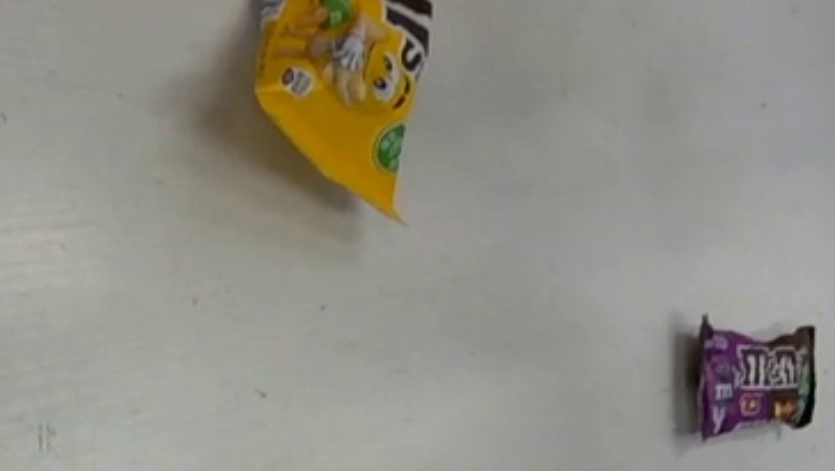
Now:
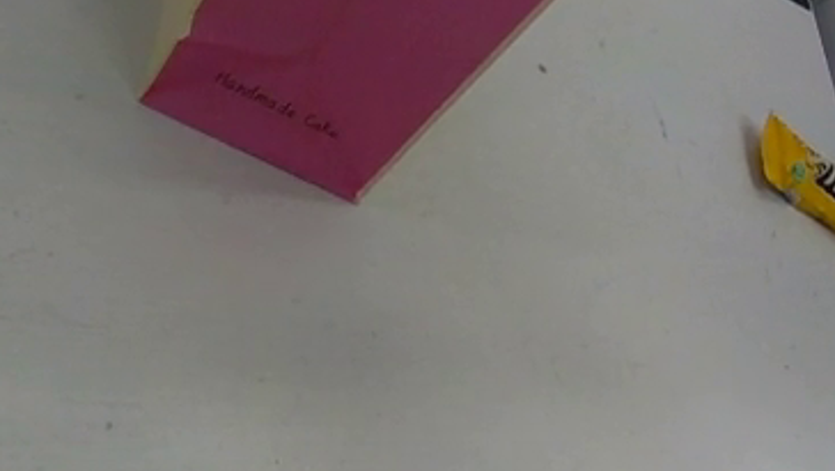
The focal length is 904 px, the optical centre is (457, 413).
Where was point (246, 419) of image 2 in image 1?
[142, 248]
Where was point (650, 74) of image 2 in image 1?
out of view
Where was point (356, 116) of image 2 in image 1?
out of view
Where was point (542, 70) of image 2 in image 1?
out of view
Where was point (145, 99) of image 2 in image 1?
out of view
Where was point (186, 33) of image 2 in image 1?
out of view
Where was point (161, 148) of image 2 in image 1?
out of view
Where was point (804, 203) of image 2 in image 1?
out of view
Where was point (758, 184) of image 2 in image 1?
out of view
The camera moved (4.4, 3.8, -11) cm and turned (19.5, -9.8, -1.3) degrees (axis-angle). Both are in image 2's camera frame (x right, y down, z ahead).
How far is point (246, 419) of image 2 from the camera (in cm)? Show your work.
Same point in image 1: (142, 248)
Lens distortion: small
Corrected for the turn = (142, 248) rotated by (-19.5, 9.8, 1.3) degrees = (310, 555)
Shift in y = 555 - 419 = 136 px
Pixels from centre = 555 - 413 = 142 px
Depth = (focal length · move down - pixels from centre · move ahead) / shift = (904 · 3.8 - 142 · (-11)) / 136 = (3435.2 - (-1562)) / 136 = 4997.2 / 136 = 36.7 cm
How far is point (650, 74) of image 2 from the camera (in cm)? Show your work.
Same point in image 1: out of view, so can't triangulate
Depth ≈ 63.1 cm
